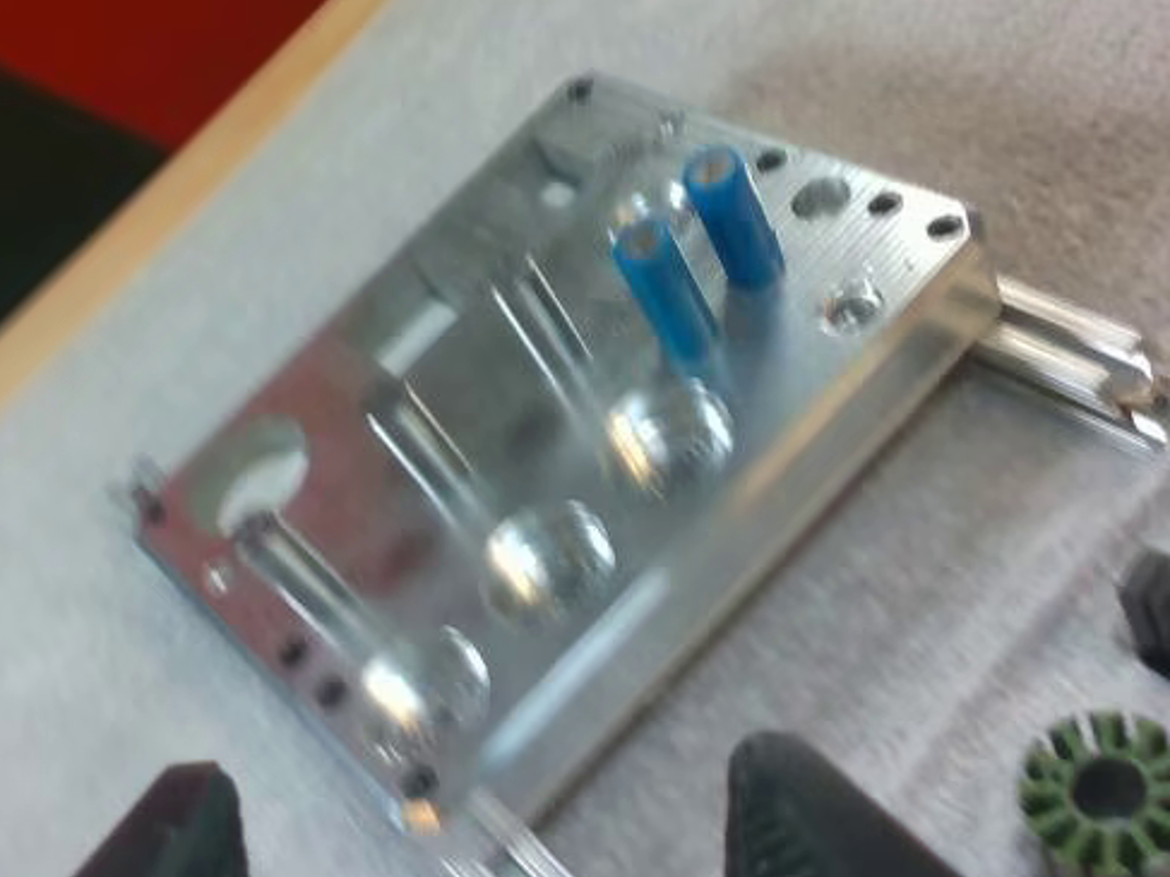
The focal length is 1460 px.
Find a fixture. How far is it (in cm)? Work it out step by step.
Location: (594, 496)
Edge pixels: (349, 756), (936, 194)
Span in the image = sqrt((936 - 349)^2 + (756 - 194)^2) = 813 px
Real span ≈ 23.3 cm
Depth = focal length * real span / span in the image = 1460 * 23.3 / 813 = 41.8 cm
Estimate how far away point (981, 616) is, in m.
0.40
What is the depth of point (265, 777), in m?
0.47
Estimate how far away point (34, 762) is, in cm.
52.0
